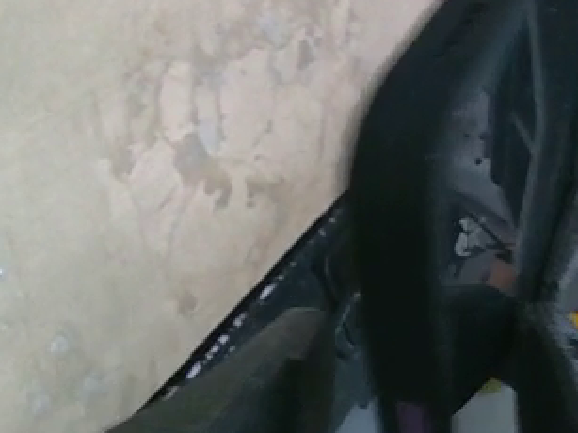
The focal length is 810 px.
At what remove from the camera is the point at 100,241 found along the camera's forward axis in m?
0.394

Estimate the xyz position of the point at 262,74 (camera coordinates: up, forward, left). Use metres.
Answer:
(0.084, 0.492, 0.014)

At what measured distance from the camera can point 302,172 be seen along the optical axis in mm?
522

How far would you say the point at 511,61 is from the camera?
0.334 feet

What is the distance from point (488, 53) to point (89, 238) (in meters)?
0.314

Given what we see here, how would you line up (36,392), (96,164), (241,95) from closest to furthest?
(36,392), (96,164), (241,95)

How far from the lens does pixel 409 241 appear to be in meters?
0.096

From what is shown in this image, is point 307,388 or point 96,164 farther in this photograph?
point 96,164

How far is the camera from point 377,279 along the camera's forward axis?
0.328 ft

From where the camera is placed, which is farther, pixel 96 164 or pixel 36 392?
pixel 96 164

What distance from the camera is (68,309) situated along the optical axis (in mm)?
380

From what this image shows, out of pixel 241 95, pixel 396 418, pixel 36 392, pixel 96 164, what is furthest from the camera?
pixel 241 95

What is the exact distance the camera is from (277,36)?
0.504 metres

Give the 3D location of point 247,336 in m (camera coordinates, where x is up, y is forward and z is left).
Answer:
(-0.066, 0.468, 0.020)

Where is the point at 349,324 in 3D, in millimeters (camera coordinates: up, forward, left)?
(-69, 527, -40)

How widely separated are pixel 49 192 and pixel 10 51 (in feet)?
0.198

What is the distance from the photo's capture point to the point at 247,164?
1.570 feet

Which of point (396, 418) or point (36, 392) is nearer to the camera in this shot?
point (396, 418)

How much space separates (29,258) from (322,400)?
25.6cm

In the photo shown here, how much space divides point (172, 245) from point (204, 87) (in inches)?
3.44

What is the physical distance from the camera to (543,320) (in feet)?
0.402

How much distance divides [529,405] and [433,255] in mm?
33

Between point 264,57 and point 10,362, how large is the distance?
0.226 meters
